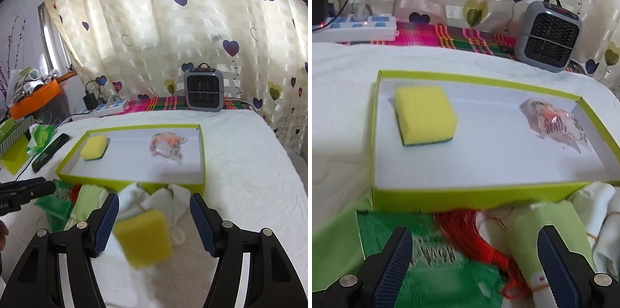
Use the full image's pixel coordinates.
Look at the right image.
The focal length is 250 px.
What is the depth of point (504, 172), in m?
0.23
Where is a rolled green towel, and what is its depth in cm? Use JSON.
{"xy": [528, 235], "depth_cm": 15.9}
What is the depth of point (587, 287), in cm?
7.1
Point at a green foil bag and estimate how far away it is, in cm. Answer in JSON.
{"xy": [433, 288], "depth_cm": 13.0}
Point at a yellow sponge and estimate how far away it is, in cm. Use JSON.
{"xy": [425, 115], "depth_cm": 21.2}
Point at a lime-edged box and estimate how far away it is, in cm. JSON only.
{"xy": [474, 192], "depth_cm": 17.4}
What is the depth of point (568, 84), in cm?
42.2
